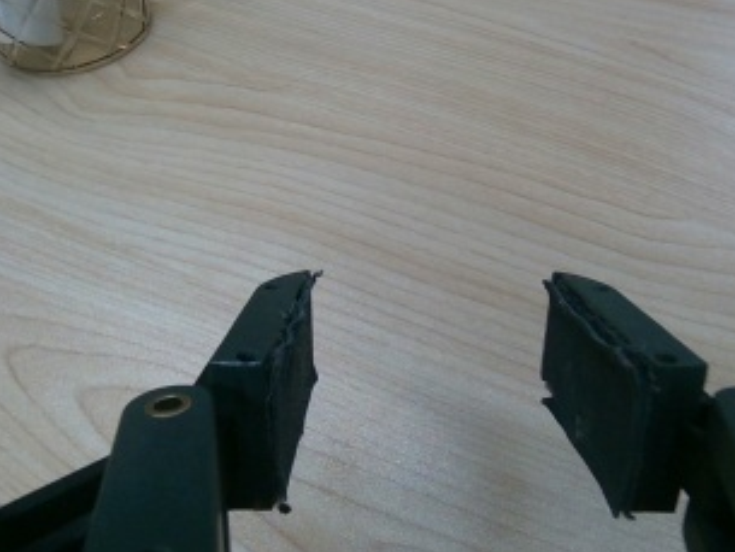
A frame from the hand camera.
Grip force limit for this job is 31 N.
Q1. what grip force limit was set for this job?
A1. The grip force limit is 31 N.

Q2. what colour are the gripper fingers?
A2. Black

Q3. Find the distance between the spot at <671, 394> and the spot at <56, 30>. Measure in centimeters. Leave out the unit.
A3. 25.1

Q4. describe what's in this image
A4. An open two-finger black gripper is over a light wood-grain surface, with part of a gold wire-frame object holding something white at the top left.

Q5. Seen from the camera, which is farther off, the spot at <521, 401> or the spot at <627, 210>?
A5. spot at <627, 210>

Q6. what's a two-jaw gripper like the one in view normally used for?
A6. Grasping and holding objects

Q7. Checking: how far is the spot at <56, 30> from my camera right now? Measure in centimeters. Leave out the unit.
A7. 21.6

